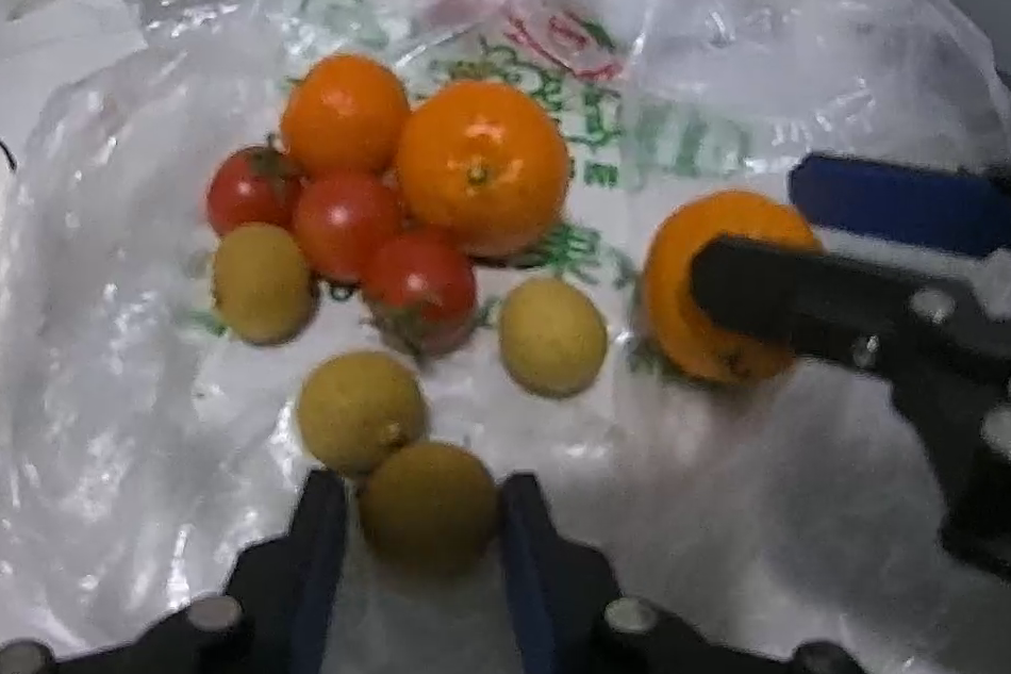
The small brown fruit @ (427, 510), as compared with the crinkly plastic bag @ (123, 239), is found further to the right in the image.
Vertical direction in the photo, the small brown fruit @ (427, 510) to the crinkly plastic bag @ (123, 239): up.
